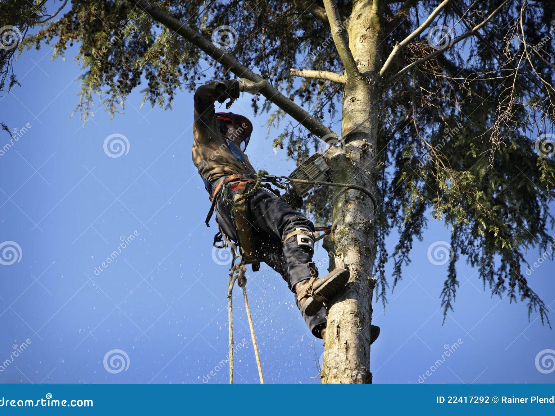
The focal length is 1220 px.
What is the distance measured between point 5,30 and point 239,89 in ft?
7.78

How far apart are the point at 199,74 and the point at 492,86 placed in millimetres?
2788

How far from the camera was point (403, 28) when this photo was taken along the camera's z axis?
482 inches

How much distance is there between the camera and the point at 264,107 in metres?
12.4

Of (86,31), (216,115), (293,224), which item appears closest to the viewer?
(293,224)

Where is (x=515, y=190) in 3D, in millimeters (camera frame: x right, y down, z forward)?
(2219, -164, 11396)

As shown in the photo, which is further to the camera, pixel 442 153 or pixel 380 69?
pixel 442 153

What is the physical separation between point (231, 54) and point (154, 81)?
2.66ft

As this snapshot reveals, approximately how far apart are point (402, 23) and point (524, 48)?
337 cm

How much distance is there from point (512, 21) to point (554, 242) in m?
2.30

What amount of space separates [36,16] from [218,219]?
102 inches

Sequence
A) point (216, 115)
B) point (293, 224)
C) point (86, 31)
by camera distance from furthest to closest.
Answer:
point (86, 31)
point (216, 115)
point (293, 224)

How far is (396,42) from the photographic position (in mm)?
10468

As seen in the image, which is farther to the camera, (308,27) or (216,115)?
(308,27)

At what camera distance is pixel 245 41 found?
11680 millimetres

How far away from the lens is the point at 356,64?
30.2 ft

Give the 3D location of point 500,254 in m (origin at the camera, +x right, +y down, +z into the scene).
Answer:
(2.09, 0.44, 11.50)

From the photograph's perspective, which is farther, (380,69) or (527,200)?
(527,200)

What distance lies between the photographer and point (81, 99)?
11.5m

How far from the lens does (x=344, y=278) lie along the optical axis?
21.2 ft

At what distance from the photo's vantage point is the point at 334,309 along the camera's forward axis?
659 cm

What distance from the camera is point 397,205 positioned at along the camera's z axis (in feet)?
40.2

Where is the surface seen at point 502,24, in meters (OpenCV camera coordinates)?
(2.22, -1.80, 12.05)
